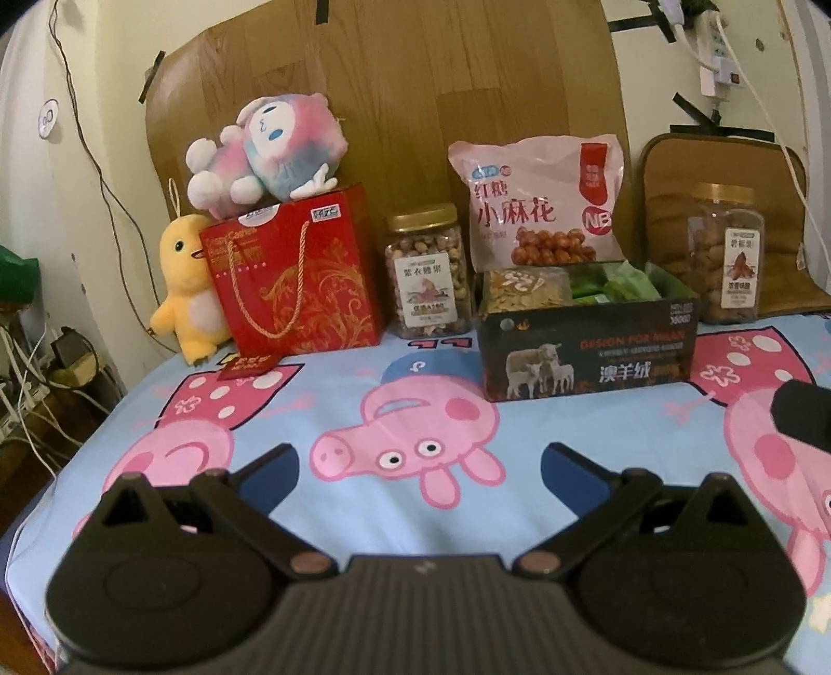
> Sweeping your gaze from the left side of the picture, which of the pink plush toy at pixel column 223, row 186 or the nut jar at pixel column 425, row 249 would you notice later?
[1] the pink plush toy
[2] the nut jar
2
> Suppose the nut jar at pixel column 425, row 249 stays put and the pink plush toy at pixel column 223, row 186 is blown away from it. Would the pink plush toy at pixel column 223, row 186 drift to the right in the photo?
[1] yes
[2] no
2
